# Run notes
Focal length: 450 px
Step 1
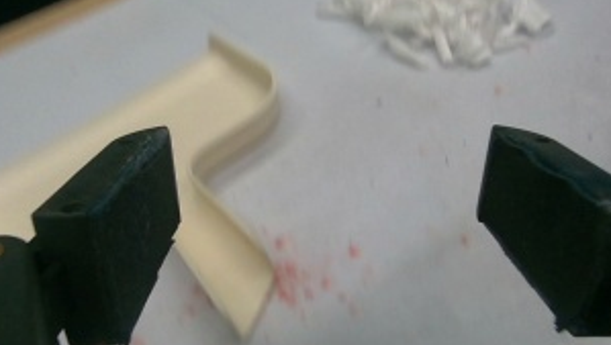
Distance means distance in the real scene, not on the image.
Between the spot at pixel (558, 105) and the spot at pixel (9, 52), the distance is 36.5 cm.
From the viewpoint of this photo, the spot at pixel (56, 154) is 24.5 cm away.
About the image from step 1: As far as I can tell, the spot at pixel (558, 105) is 22.1 cm from the camera.
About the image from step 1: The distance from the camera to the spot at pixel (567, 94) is 22.4 cm.
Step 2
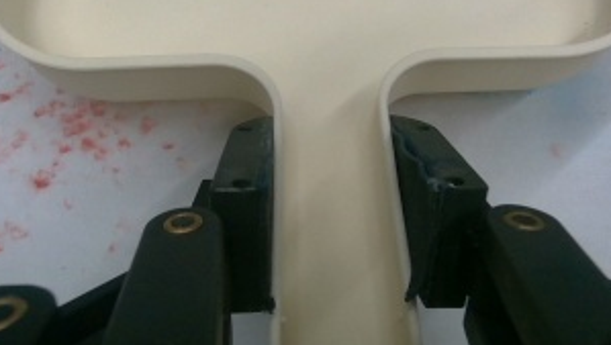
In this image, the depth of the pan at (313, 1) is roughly 13.4 cm.
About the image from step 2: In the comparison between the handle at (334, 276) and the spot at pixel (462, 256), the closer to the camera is the spot at pixel (462, 256).
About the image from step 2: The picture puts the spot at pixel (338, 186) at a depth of 10.9 cm.
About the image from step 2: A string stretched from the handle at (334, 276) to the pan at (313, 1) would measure 8.2 cm.
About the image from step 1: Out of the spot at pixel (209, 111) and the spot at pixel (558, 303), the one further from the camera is the spot at pixel (209, 111).
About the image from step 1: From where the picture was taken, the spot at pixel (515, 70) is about 24.1 cm away.
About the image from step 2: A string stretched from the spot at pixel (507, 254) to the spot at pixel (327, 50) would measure 8.2 cm.
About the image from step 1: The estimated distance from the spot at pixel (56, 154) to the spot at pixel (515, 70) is 25.6 cm.
